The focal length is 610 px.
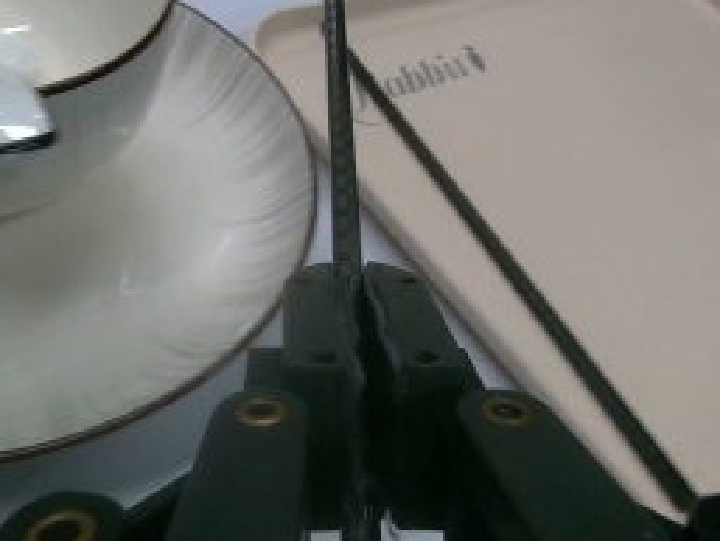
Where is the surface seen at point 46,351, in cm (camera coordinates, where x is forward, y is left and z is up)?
(15.3, 8.3, -2.2)

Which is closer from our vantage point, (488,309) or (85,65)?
(85,65)

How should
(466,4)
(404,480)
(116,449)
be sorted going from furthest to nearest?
(466,4) → (116,449) → (404,480)

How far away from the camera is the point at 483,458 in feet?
0.219

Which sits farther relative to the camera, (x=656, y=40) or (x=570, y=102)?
(x=656, y=40)

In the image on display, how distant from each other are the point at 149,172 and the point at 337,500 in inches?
5.94

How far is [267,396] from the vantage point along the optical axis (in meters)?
0.074

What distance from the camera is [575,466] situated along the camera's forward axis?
0.214 ft

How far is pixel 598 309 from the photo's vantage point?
24.1 centimetres

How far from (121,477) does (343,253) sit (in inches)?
3.54

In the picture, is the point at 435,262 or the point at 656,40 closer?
the point at 435,262

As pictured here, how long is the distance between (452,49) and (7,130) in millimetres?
262

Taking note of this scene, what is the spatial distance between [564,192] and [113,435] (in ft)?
0.692

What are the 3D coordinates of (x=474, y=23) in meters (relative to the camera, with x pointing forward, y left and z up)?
(0.334, -0.060, 0.132)

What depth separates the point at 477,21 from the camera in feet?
1.108

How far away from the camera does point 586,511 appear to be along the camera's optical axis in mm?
58

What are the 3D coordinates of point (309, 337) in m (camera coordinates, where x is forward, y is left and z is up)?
(0.084, 0.007, -0.009)

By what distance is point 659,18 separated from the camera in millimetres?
417

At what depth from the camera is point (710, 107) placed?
367 millimetres

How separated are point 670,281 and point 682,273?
0.010 meters

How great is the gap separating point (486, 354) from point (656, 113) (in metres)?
0.208

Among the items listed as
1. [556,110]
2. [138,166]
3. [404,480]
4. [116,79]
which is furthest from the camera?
[556,110]

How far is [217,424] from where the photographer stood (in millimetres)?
68
